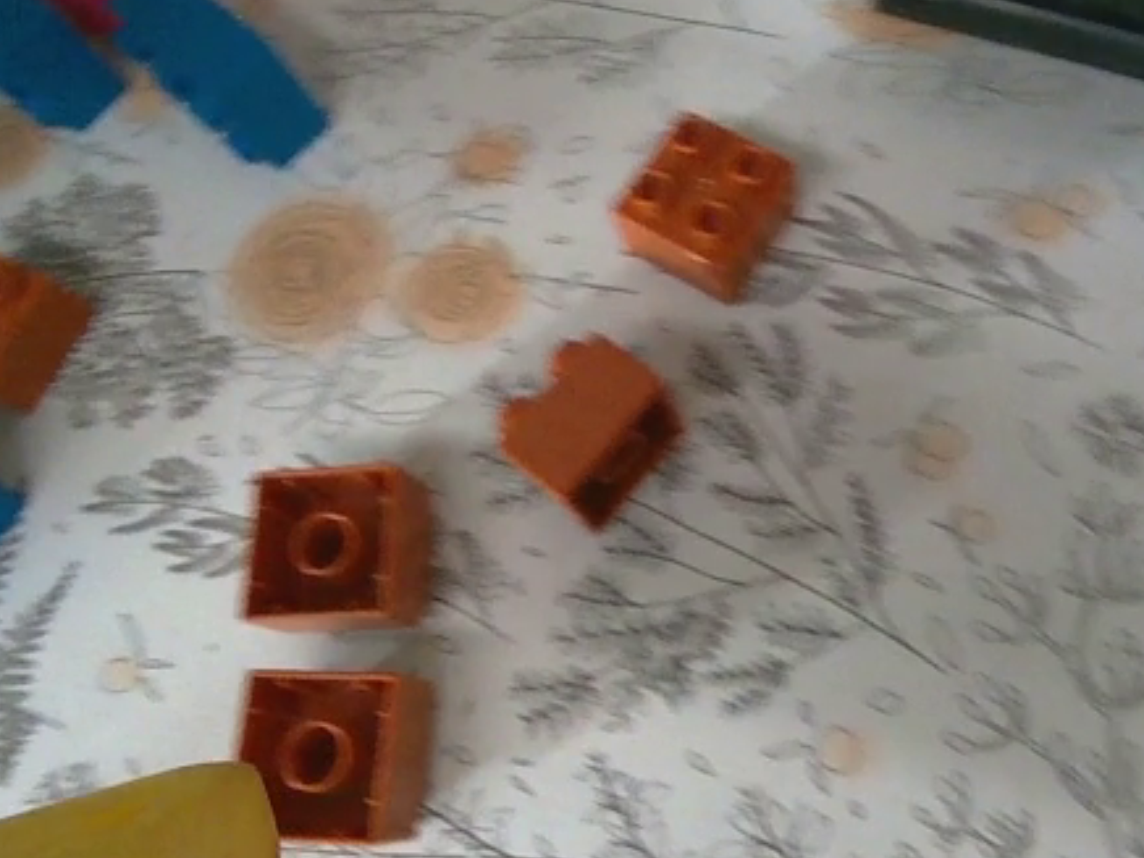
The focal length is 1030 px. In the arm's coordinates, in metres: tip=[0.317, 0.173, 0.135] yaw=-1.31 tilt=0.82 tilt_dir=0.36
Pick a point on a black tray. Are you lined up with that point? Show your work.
Black tray: at (1137, 11)
Going straight down, the gripper lands at: (799, 818)
Gap right in the picture: about 0.080 m
Gap up in the picture: about 0.157 m
Picture right, in the arm's axes = (cos(yaw), sin(yaw)) = (cos(-1.31), sin(-1.31)) = (0.258, -0.966)
Picture up, in the arm's axes = (-sin(yaw), cos(yaw)) = (0.966, 0.258)
Move = gap right * picture right + gap up * picture up = 0.080 * (0.258, -0.966) + 0.157 * (0.966, 0.258) = (0.172, -0.037) m
New position = tip + move = (0.317, 0.173) + (0.172, -0.037) = (0.489, 0.136) m
Length of the move = sqrt(0.172^2 + (-0.037)^2) = 0.176 m
Lined up (within 0.02 m)? 0.176 >= 0.02, so no
